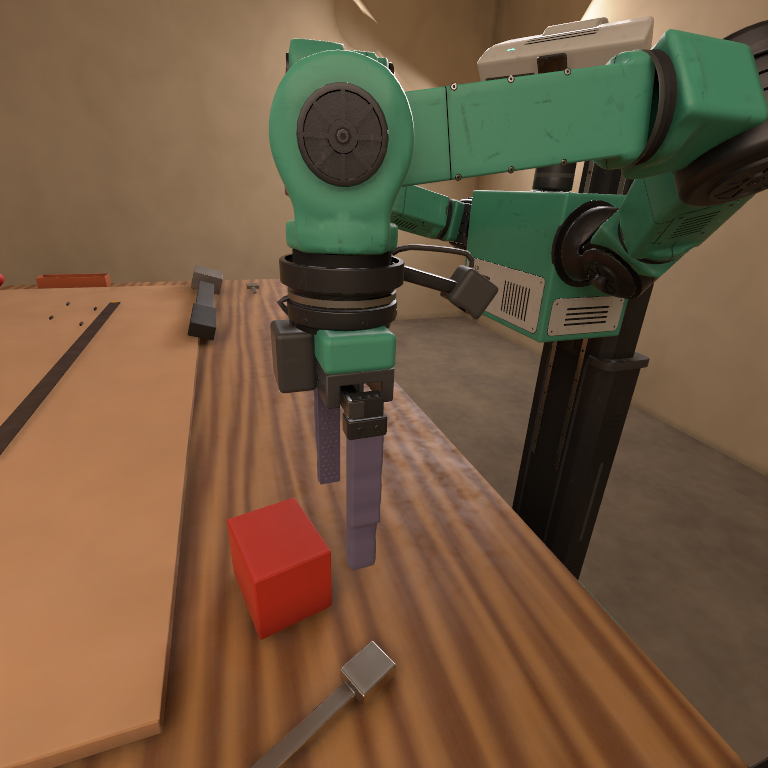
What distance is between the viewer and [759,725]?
41.33 inches

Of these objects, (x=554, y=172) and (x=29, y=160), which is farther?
(x=29, y=160)

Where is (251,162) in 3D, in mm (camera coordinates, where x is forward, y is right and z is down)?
(3318, -1004, -1679)

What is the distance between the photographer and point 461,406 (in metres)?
2.566

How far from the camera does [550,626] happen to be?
1.532 ft

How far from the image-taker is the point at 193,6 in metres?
2.863

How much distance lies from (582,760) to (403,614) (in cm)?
19.2

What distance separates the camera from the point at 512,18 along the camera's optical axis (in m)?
3.330

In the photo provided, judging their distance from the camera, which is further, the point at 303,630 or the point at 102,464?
the point at 102,464

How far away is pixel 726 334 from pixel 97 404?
2.570 meters

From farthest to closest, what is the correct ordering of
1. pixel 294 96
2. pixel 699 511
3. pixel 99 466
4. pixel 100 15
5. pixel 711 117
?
pixel 100 15 > pixel 699 511 > pixel 99 466 > pixel 711 117 > pixel 294 96

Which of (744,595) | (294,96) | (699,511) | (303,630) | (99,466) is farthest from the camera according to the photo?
(699,511)

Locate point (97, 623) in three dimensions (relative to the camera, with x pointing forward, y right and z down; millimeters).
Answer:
(431, -282, 236)

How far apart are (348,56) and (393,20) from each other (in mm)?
4010

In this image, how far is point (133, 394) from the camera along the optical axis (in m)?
0.895

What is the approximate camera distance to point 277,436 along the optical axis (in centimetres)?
80.1

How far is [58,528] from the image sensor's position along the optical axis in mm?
545

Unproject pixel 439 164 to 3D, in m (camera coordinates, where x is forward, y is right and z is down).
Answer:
(0.266, 0.034, -0.134)

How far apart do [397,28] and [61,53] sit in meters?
2.274

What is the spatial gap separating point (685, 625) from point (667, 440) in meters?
1.236

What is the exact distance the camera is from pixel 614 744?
0.368 metres

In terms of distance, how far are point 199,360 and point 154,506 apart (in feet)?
1.997

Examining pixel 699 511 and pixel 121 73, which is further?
pixel 121 73
